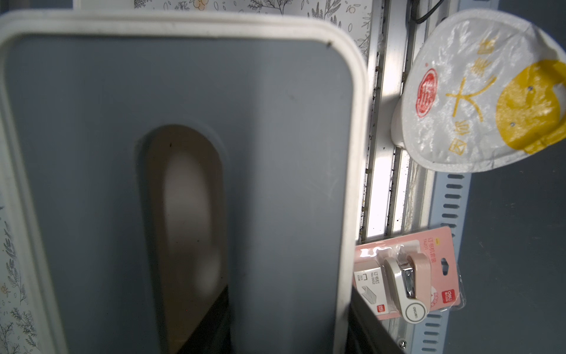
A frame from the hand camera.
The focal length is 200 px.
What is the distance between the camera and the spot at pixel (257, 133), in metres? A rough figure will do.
Roughly 0.06 metres
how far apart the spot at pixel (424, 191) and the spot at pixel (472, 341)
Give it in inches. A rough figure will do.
Roughly 8 inches
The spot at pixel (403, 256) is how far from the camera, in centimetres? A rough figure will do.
Roughly 23 centimetres
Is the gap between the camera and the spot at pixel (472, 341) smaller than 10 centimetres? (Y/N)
N
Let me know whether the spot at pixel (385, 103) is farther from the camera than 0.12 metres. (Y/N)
Y
